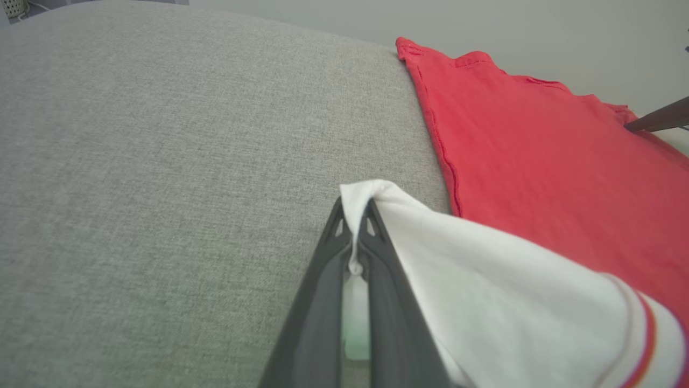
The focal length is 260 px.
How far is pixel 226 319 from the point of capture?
0.10m

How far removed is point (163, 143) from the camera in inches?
5.68

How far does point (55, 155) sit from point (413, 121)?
21.7cm

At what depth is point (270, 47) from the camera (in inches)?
9.16

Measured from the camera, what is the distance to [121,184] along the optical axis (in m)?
0.12

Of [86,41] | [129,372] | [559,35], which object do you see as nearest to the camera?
[129,372]

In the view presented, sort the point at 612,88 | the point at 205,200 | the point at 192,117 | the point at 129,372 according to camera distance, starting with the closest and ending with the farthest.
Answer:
the point at 129,372
the point at 205,200
the point at 192,117
the point at 612,88

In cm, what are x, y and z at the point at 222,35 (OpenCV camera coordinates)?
(-11.0, -13.4, 23.2)

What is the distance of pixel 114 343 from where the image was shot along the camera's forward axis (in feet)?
0.29

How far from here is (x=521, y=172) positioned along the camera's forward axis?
18.5 centimetres

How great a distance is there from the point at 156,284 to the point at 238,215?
0.138ft

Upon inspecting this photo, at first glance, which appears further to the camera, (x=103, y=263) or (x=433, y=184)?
(x=433, y=184)

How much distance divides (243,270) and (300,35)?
0.24 metres

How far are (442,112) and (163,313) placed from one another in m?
0.21

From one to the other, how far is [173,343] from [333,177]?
0.10 m

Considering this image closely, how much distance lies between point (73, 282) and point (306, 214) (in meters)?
0.10

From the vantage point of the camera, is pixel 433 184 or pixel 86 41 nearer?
pixel 433 184

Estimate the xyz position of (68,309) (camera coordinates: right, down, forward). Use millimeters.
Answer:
(-104, 47, 92)

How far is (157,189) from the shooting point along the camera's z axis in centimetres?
12.7

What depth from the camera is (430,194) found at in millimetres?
158

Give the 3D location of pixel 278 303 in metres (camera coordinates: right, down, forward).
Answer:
(-0.027, 0.049, 0.108)

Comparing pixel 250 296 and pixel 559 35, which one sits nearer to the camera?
pixel 250 296

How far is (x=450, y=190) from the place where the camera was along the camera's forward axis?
0.515ft
